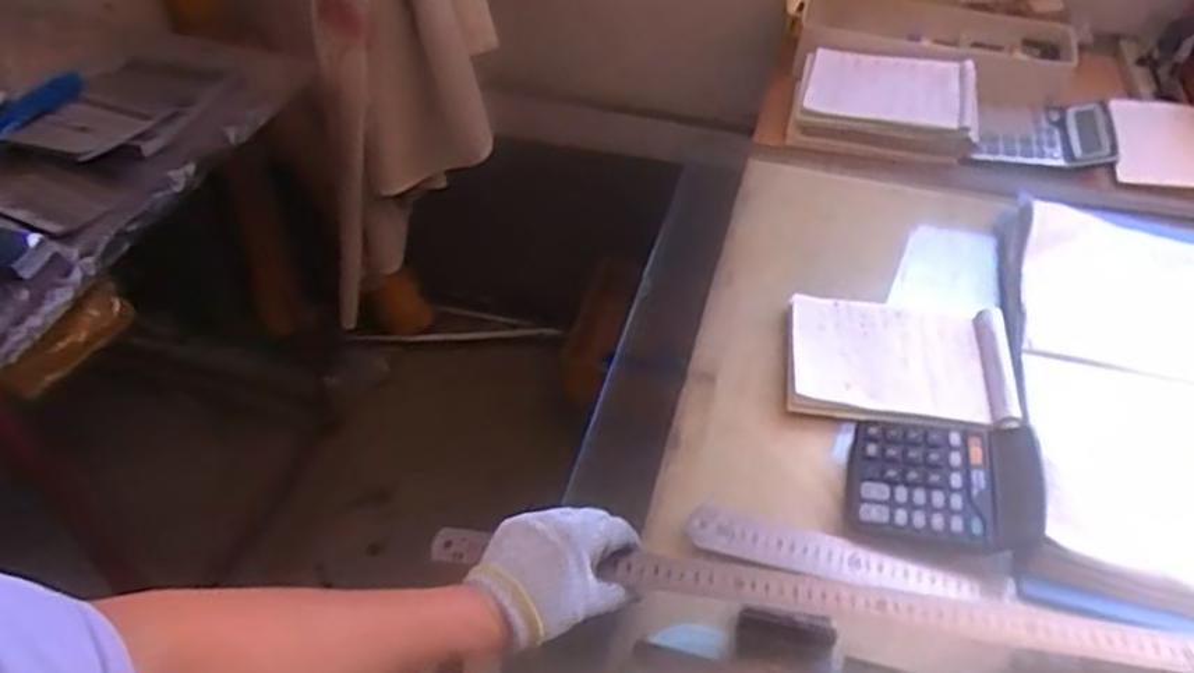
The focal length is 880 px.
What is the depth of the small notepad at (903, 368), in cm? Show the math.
Endpoints: (786, 359), (1015, 374)
Physical size ≈ 21.1 cm
Apparent size = √((1015 - 786)² + (374 - 359)²) = 229 px
Distance = focal length · physical size / apparent size = 880 · 21.1 / 229 = 81.1 cm
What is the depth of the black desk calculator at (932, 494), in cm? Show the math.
Endpoints: (845, 484), (1044, 490)
Physical size ≈ 16.1 cm
Apparent size = √((1044 - 845)² + (490 - 484)²) = 199 px
Distance = focal length · physical size / apparent size = 880 · 16.1 / 199 = 71.2 cm
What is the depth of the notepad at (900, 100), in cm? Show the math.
Endpoints: (803, 77), (977, 101)
Physical size ≈ 21.6 cm
Apparent size = √((977 - 803)² + (101 - 77)²) = 176 px
Distance = focal length · physical size / apparent size = 880 · 21.6 / 176 = 108.0 cm
